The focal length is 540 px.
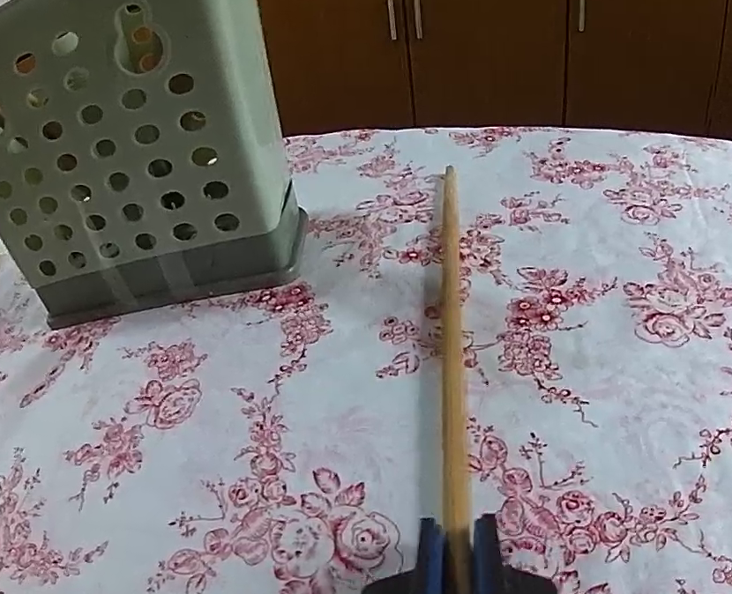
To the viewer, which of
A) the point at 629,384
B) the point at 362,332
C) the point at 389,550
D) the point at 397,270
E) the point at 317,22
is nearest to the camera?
the point at 389,550

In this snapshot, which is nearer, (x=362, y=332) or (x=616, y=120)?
(x=362, y=332)

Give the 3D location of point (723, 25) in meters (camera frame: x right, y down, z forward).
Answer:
(0.835, -0.749, 1.028)

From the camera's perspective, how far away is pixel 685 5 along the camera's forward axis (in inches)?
40.34

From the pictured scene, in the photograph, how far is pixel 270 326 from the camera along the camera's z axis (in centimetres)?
19.7

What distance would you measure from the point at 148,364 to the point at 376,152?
0.174 metres

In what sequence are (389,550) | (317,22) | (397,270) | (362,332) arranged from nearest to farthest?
(389,550) → (362,332) → (397,270) → (317,22)

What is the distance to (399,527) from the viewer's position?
126 mm

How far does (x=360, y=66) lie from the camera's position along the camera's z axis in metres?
1.257

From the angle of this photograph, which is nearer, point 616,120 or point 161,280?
point 161,280

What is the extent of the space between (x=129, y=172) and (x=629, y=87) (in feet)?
4.419

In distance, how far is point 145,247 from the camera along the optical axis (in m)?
0.207

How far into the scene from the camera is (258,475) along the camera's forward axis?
0.146m

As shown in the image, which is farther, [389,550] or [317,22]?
[317,22]

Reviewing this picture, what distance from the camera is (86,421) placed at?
0.176 metres

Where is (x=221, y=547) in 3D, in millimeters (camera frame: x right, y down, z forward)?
(-41, 64, 130)

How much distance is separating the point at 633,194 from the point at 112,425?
0.246m

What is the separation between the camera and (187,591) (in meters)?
0.121

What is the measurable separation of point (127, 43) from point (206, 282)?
0.103m

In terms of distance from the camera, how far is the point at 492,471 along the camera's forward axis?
0.135m

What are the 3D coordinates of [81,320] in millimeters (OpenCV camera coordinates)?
(-133, 5, 228)

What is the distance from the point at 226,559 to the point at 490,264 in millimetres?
142

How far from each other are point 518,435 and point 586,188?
0.504 feet
